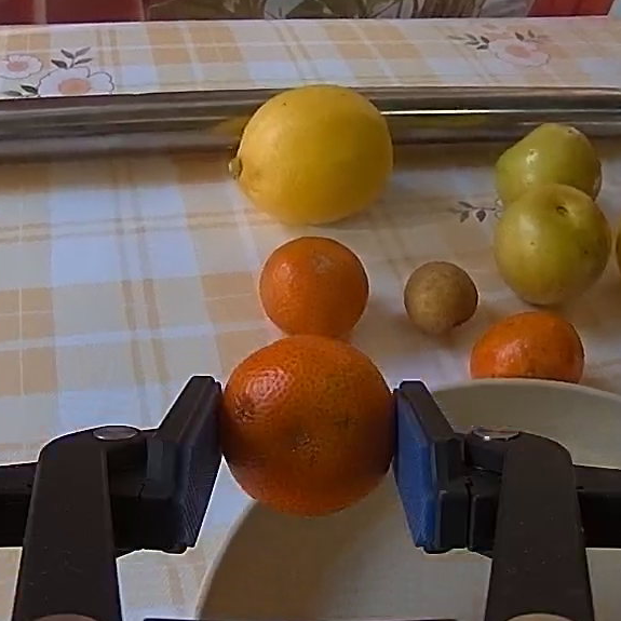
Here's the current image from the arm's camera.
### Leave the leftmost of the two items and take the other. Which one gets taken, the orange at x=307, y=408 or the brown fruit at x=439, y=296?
the brown fruit

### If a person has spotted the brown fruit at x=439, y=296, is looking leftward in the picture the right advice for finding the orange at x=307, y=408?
yes

